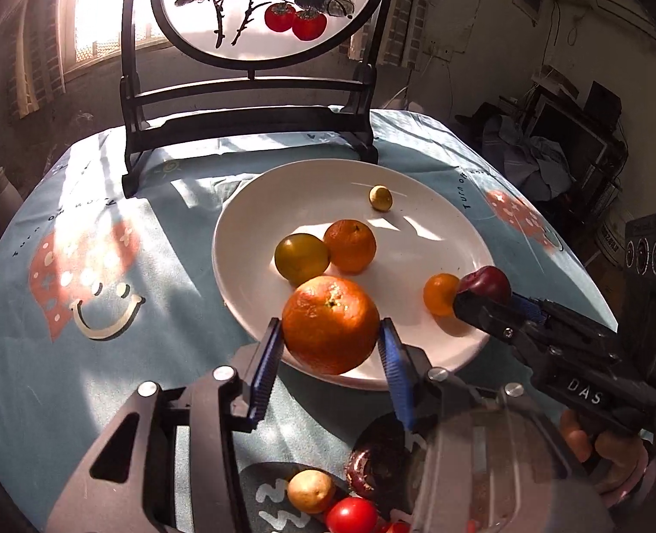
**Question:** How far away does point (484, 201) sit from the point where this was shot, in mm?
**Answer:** Approx. 339 mm.

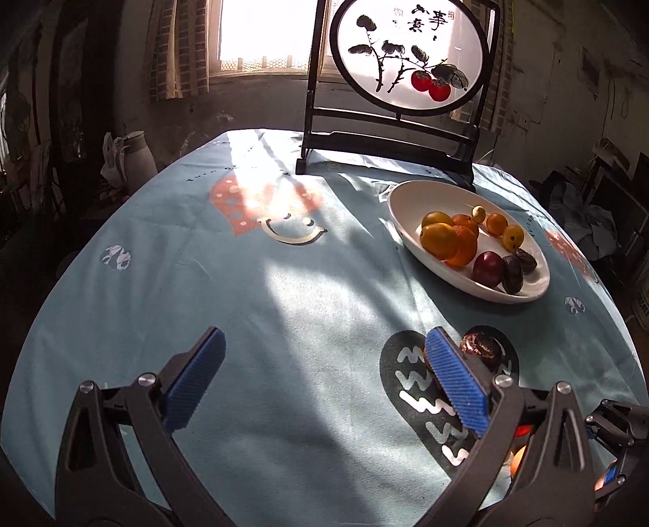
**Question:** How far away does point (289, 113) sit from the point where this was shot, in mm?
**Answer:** Approx. 933 mm.

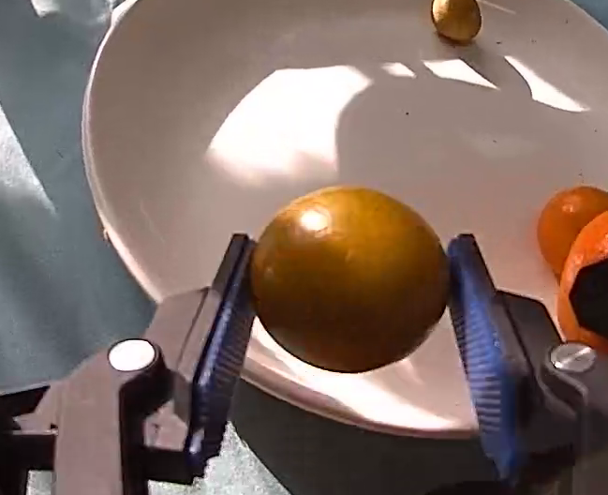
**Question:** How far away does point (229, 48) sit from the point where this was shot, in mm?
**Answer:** Approx. 240 mm.

